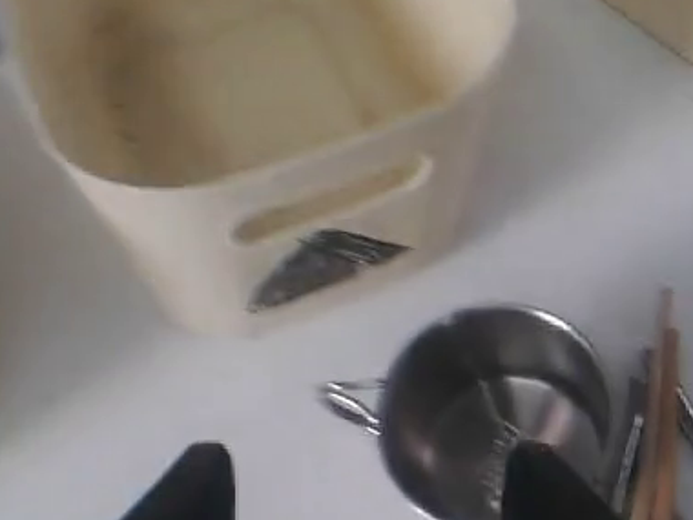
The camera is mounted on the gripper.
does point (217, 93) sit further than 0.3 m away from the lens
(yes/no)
Yes

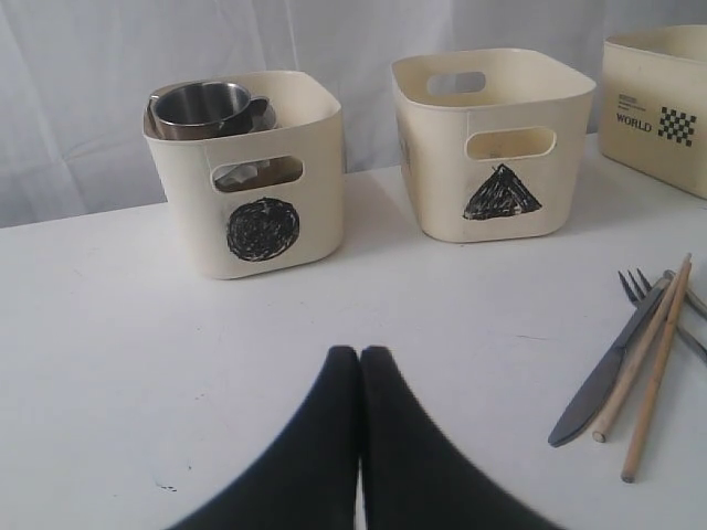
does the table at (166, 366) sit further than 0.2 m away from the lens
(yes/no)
Yes

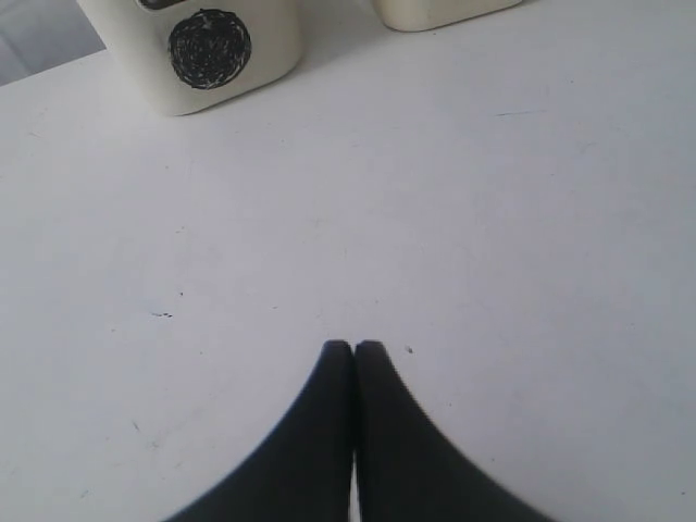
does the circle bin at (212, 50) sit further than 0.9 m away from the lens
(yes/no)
No

